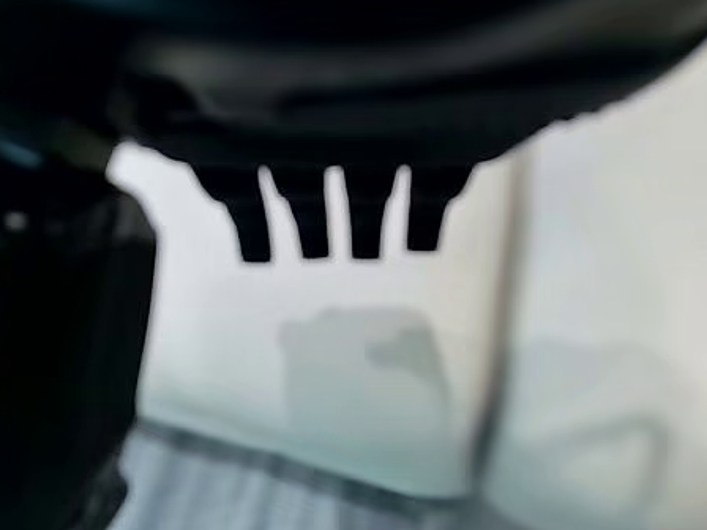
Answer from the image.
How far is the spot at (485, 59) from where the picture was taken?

about 53 millimetres

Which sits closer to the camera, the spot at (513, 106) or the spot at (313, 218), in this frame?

the spot at (513, 106)

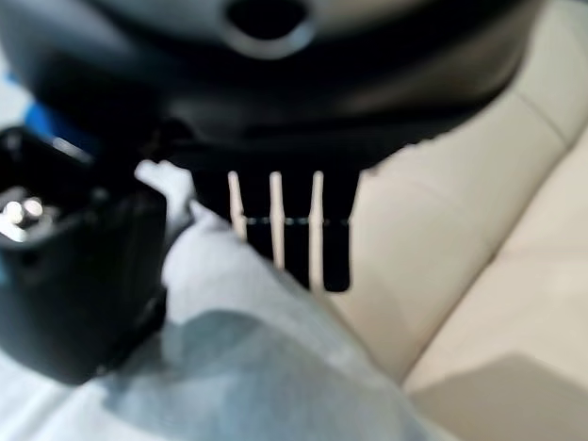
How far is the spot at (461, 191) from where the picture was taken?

about 368 millimetres

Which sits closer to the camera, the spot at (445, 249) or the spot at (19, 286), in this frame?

the spot at (19, 286)

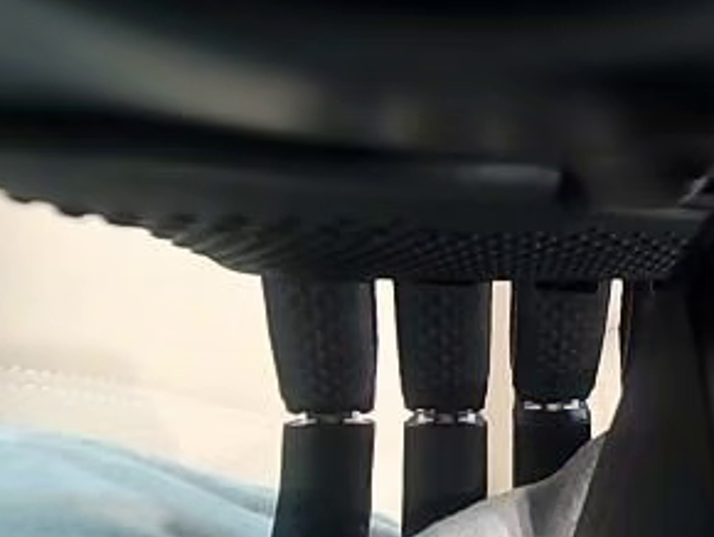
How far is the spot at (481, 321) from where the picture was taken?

about 125 millimetres

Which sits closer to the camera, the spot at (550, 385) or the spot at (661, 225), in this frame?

the spot at (661, 225)

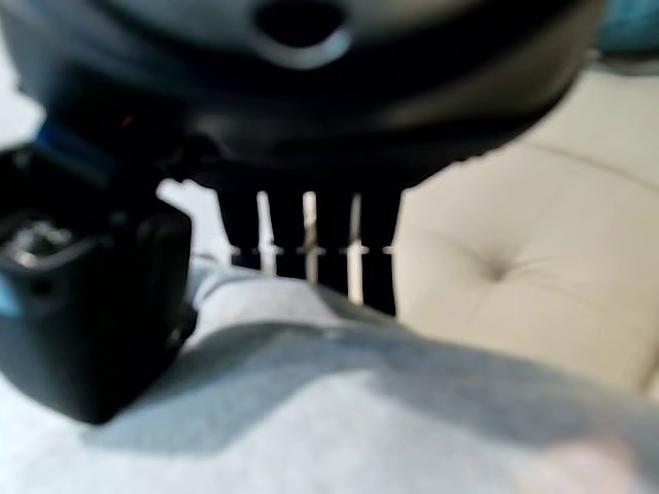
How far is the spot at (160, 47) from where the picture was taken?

about 42 millimetres

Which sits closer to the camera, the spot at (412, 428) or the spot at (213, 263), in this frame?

the spot at (412, 428)

